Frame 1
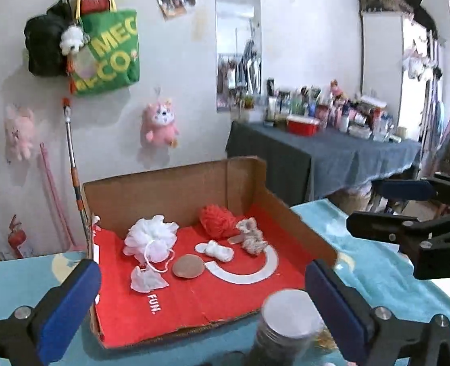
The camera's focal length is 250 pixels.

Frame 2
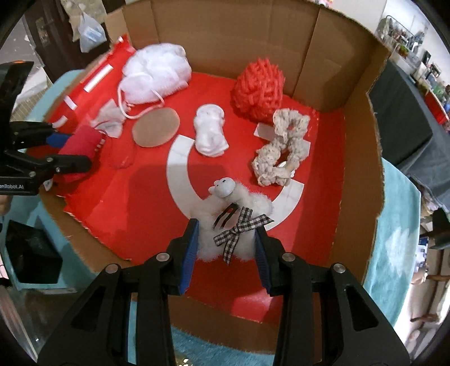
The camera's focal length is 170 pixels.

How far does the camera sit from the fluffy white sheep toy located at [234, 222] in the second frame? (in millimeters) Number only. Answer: 111
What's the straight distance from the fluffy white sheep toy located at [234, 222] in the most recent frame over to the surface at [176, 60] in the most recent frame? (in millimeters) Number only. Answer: 182
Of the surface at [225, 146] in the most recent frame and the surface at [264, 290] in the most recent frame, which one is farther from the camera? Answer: surface at [225, 146] in the most recent frame
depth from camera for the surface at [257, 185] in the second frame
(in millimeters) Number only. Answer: 157
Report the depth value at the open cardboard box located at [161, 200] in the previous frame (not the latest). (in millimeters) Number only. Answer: 464
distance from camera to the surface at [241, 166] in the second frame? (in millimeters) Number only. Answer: 164
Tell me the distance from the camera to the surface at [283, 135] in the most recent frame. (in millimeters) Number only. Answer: 144
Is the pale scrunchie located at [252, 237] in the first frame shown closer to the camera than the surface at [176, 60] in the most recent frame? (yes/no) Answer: no
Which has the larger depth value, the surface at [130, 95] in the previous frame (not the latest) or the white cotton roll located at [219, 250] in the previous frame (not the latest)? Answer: surface at [130, 95] in the previous frame (not the latest)
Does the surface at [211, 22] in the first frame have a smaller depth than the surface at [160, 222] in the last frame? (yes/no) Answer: no
